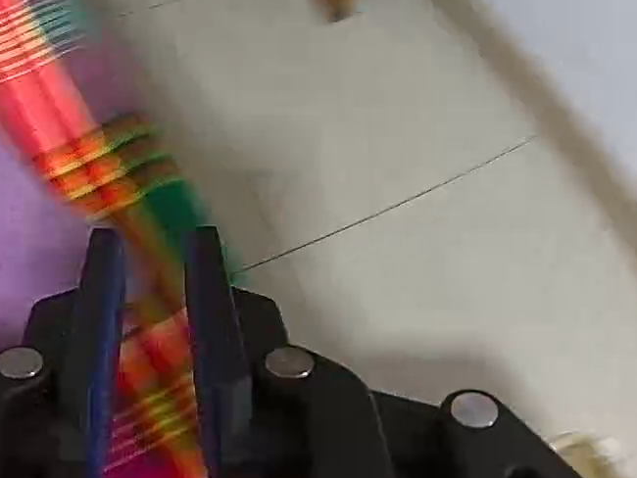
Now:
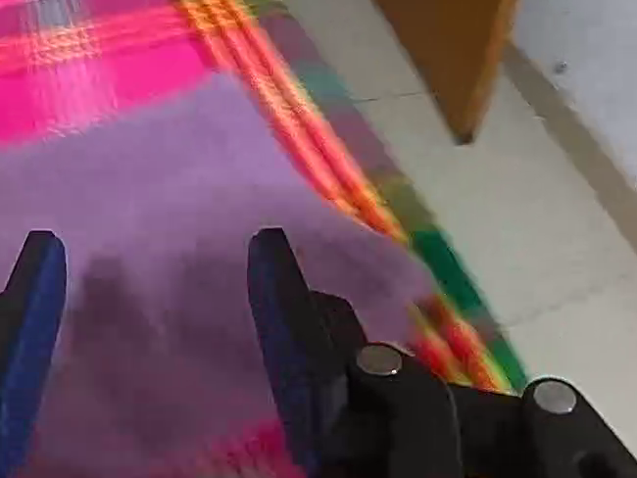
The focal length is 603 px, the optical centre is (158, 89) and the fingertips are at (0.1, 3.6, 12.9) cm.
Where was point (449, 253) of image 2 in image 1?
[187, 213]
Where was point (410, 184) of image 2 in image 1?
[146, 131]
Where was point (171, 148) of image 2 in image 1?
out of view
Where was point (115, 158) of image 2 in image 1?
out of view
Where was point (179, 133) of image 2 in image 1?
out of view
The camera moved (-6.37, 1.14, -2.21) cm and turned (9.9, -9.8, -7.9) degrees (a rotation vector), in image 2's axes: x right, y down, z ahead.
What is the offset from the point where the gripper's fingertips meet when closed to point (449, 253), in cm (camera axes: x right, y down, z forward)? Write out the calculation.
Match in image 1: (187, 213)
Lens distortion: too large to triangulate
Estimated depth ~ 17.1 cm
Right of the camera ~ 9.3 cm
Down from the camera ~ 5.2 cm
Offset = (right, down, depth) - fingertips = (9.3, 5.2, 17.1) - (0.1, 3.6, 12.9) = (9.2, 1.6, 4.2) cm
Between the fingers? no
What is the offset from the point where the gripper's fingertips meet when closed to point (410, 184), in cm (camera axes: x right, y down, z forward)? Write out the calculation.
Match in image 1: (146, 131)
Lens distortion: too large to triangulate
Estimated depth ~ 19.4 cm
Right of the camera ~ 8.7 cm
Down from the camera ~ 3.3 cm
Offset = (right, down, depth) - fingertips = (8.7, 3.3, 19.4) - (0.1, 3.6, 12.9) = (8.6, -0.3, 6.5) cm
Between the fingers? no
